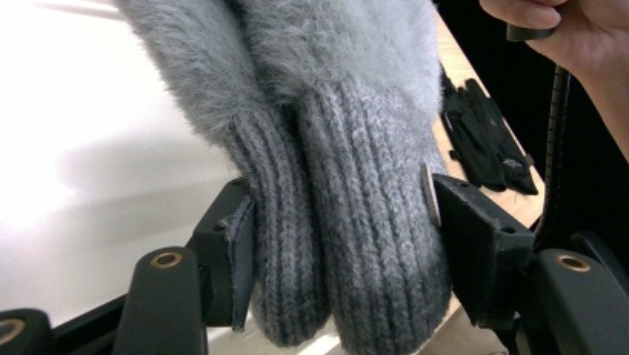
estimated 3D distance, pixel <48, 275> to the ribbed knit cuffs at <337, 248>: 15.3cm
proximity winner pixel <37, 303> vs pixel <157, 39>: pixel <157, 39>
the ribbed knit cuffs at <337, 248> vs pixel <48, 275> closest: the ribbed knit cuffs at <337, 248>
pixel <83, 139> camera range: 18.8cm
